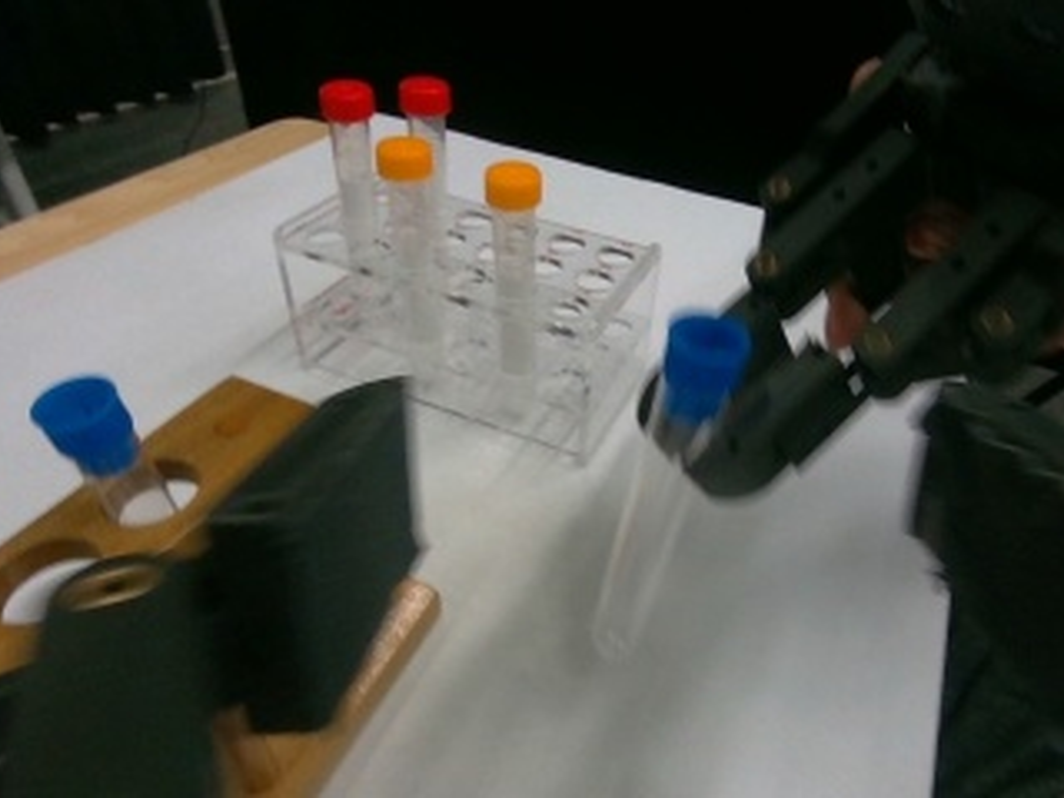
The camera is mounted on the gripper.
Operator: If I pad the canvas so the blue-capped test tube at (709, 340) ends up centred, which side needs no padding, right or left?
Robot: left
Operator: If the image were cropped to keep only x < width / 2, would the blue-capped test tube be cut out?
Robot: yes
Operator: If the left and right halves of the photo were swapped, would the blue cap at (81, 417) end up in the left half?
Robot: no
